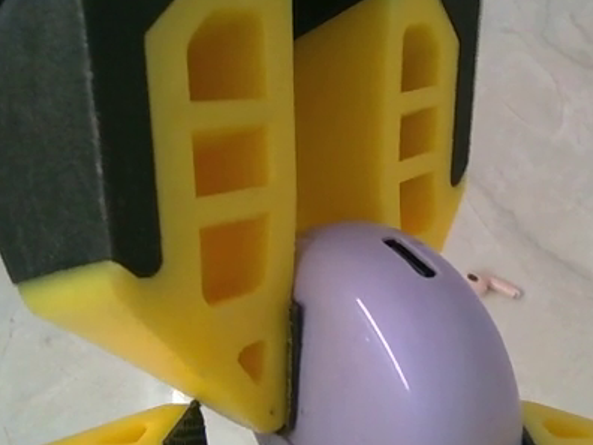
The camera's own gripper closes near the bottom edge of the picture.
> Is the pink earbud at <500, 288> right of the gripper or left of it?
That's right.
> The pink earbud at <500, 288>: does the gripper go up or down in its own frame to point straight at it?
Move the gripper down.
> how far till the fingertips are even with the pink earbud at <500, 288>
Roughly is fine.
The pink earbud at <500, 288> is 21 cm ahead.
